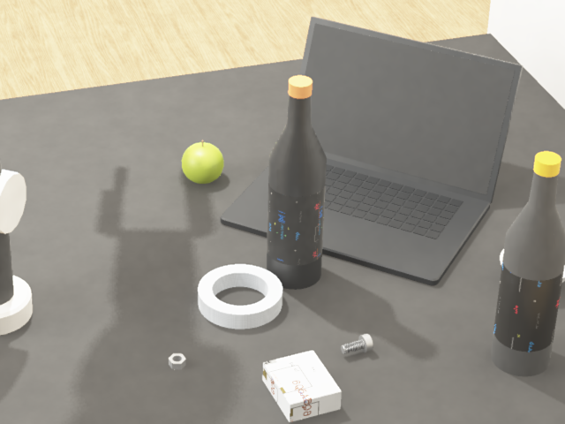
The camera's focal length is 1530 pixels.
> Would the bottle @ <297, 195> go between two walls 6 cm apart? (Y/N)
N
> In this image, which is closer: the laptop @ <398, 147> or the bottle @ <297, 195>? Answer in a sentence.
Weighing the laptop @ <398, 147> against the bottle @ <297, 195> for camera distance, the nearer is the bottle.
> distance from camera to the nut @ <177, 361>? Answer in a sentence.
The estimated depth of the nut @ <177, 361> from the camera is 194 cm.
